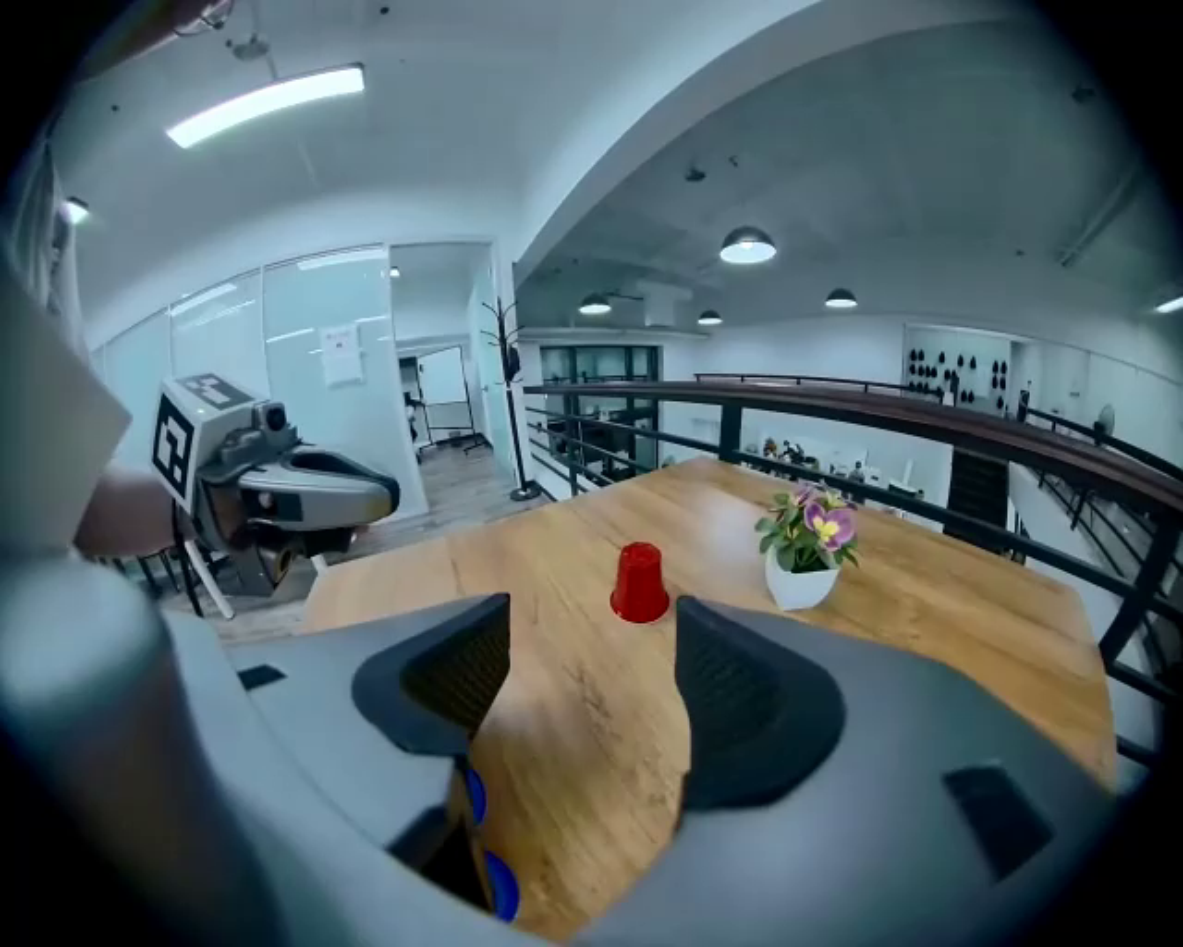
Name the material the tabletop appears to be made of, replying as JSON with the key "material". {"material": "wood"}
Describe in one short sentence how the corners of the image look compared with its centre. The corners are dark and vignetted, while the centre is much brighter.
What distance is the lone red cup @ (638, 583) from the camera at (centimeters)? Maybe 28.8 cm.
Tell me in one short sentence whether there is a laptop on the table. No, there is no laptop on the table.
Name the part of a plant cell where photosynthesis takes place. The chloroplast
